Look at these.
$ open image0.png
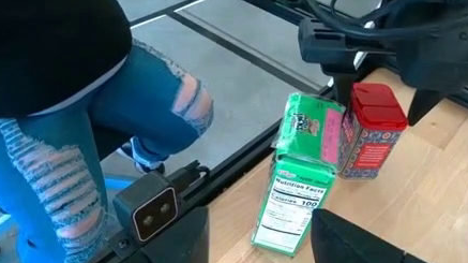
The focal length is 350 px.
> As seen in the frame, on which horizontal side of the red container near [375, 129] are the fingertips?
left
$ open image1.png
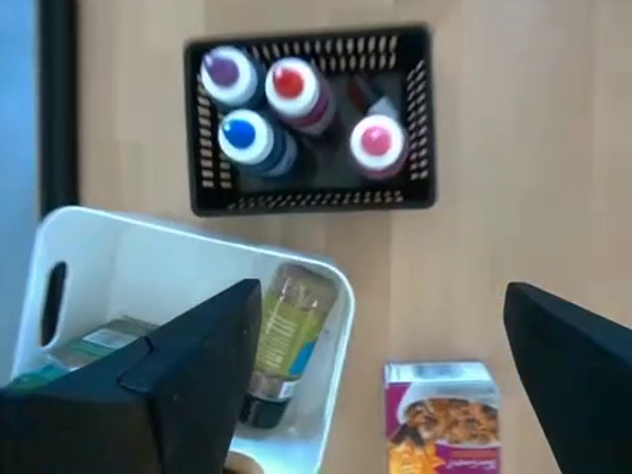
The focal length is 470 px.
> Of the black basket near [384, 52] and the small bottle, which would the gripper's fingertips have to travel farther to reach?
the black basket
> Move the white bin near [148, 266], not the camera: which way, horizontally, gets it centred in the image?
right
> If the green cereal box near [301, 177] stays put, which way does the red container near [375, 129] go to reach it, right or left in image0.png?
left
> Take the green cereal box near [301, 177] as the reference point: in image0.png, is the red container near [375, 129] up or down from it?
up
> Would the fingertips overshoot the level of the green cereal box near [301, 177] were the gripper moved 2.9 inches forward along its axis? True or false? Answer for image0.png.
false
